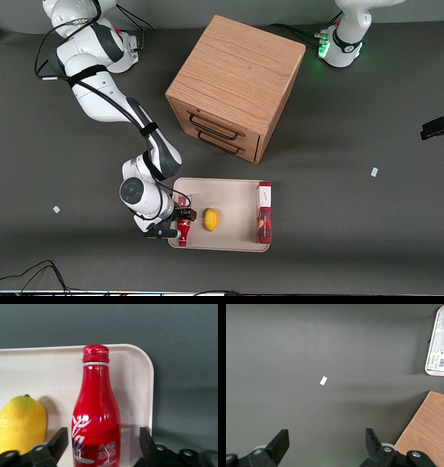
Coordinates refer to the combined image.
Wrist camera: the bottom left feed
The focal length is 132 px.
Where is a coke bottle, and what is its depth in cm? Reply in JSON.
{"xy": [97, 406], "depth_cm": 12.6}
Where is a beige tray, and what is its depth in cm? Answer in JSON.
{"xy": [51, 368], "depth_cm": 18.8}
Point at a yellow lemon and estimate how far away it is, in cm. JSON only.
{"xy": [22, 423], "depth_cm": 14.0}
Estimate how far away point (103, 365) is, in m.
0.133
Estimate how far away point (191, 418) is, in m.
0.153
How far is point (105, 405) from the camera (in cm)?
12.8
